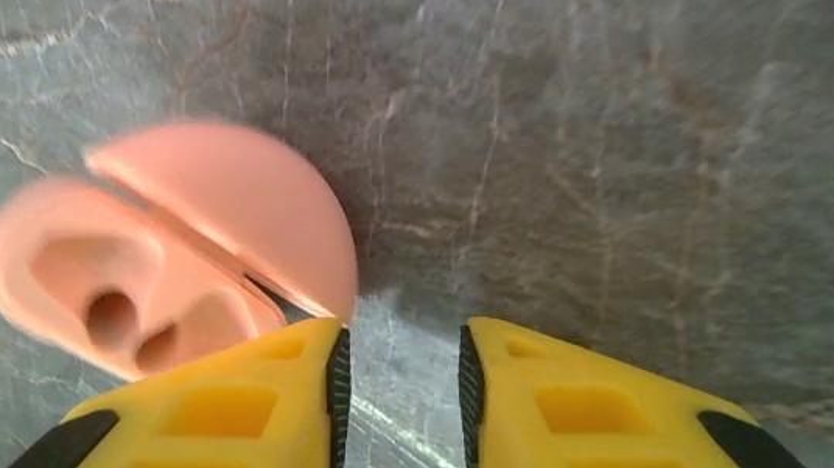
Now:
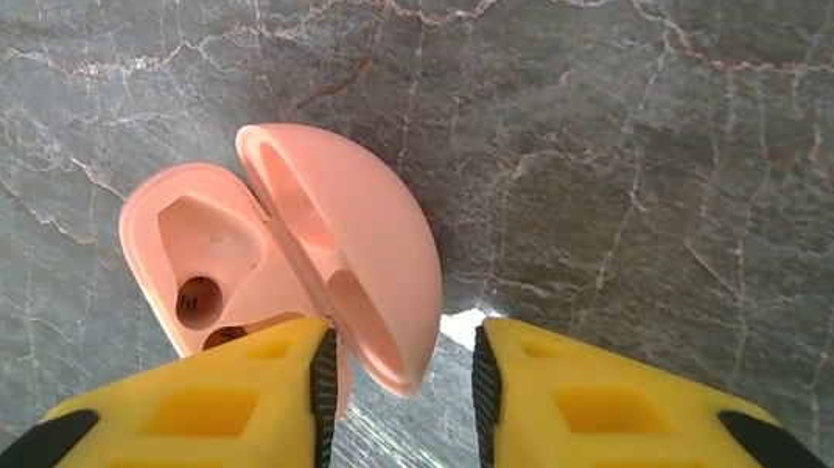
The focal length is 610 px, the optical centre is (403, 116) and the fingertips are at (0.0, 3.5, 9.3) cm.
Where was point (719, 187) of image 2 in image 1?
[572, 108]
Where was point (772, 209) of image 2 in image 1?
[621, 126]
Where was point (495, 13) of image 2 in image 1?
out of view
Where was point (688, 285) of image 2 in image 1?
[554, 211]
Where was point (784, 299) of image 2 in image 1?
[641, 217]
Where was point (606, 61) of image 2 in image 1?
out of view
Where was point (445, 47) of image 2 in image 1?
out of view
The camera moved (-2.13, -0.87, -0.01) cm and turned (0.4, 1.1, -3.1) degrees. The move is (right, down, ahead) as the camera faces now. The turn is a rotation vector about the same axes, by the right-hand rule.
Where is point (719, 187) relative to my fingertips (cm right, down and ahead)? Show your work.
Same point in image 1: (572, 108)
Lens distortion: small
With the camera's turn undone = (572, 108) rotated by (-0.4, -1.1, 3.1) degrees = (560, 121)
Disparity in x = 560 - 719 = -159 px
Pixels from centre = 560 - 403 = 157 px
Depth = (focal length * move right - pixels from centre * move ahead) / disparity = (610 * (-2.13) - 157 * (-0.01)) / (-159) = (-1299.3 - (-1.57)) / (-159) = -1297.73 / (-159) = 8.2 cm
Right of the camera = (x - centre x) * depth / focal length = (719 - 403) * 8.2 / 610 = 4.2 cm
Down from the camera = (y - centre y) * depth / focal length = (187 - 116) * 8.2 / 610 = 1.0 cm
Offset = (right, down, depth) - fingertips = (4.2, 1.0, 8.2) - (0.0, 3.5, 9.3) = (4.2, -2.5, -1.1) cm
Would the fingertips close on that exact spot? no
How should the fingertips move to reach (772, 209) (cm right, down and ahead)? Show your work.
Same point in image 1: (621, 126)
Lens distortion: small
With the camera's turn undone = (621, 126) rotated by (-0.4, -1.1, 3.1) degrees = (607, 142)
Disparity in x = 607 - 772 = -165 px
Pixels from centre = 607 - 403 = 204 px
Depth = (focal length * move right - pixels from centre * move ahead) / disparity = (610 * (-2.13) - 204 * (-0.01)) / (-165) = (-1299.3 - (-2.04)) / (-165) = -1297.26 / (-165) = 7.9 cm
Right of the camera = (x - centre x) * depth / focal length = (772 - 403) * 7.9 / 610 = 4.8 cm
Down from the camera = (y - centre y) * depth / focal length = (209 - 116) * 7.9 / 610 = 1.2 cm
Offset = (right, down, depth) - fingertips = (4.8, 1.2, 7.9) - (0.0, 3.5, 9.3) = (4.8, -2.3, -1.4) cm
Would the fingertips close on that exact spot? no
